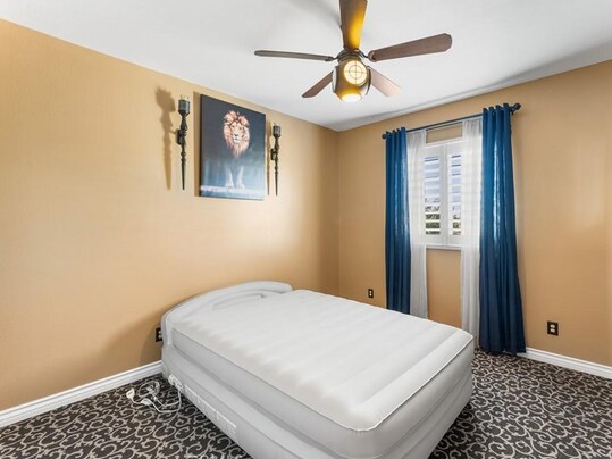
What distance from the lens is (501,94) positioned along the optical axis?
9.95 feet

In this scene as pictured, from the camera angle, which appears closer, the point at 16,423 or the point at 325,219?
the point at 16,423

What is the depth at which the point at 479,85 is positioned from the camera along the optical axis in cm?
299

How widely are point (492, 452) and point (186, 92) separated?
3.53 meters

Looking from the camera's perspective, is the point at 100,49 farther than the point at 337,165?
No

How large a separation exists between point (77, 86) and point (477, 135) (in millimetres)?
3459

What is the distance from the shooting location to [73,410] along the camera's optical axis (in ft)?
7.78

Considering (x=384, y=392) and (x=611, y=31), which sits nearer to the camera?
(x=384, y=392)

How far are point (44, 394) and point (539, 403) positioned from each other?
3.44 meters

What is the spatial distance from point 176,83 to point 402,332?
281 centimetres

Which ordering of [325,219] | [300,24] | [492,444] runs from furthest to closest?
[325,219] → [300,24] → [492,444]

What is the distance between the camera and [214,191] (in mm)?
3201

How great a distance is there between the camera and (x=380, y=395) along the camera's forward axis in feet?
4.85

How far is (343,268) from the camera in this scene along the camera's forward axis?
453 centimetres

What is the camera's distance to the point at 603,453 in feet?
5.64

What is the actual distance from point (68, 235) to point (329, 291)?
2.95m

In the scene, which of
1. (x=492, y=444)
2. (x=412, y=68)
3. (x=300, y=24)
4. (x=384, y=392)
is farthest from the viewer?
(x=412, y=68)

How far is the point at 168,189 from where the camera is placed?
9.72 feet

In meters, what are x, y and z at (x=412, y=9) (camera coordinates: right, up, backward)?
(0.68, 1.38, -2.01)

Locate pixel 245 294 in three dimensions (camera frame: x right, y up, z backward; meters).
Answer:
(-0.57, -0.63, -3.19)

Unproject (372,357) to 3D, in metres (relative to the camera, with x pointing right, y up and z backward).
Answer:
(0.38, -0.72, -1.81)

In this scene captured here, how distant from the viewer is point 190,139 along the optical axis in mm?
3073

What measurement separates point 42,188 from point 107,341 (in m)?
1.22
